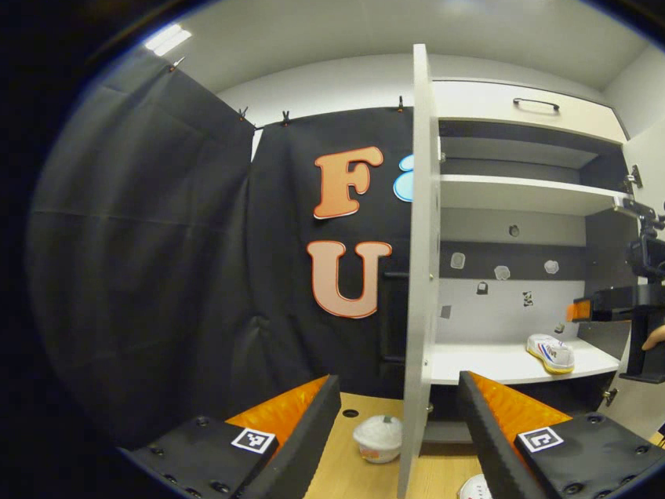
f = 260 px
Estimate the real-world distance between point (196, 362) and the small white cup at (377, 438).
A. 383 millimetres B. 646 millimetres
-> B. 646 millimetres
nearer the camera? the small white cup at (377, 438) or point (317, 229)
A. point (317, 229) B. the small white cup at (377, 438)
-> B. the small white cup at (377, 438)
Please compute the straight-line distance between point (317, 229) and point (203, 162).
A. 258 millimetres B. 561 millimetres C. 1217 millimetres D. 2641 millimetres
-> B. 561 millimetres
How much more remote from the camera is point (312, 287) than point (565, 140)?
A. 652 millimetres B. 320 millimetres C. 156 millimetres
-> A. 652 millimetres
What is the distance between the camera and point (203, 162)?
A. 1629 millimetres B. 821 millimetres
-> B. 821 millimetres
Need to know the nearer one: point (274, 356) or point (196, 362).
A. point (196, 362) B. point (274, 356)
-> A. point (196, 362)
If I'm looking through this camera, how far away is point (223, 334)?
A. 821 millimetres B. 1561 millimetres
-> A. 821 millimetres
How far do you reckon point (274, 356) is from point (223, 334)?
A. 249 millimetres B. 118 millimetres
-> A. 249 millimetres
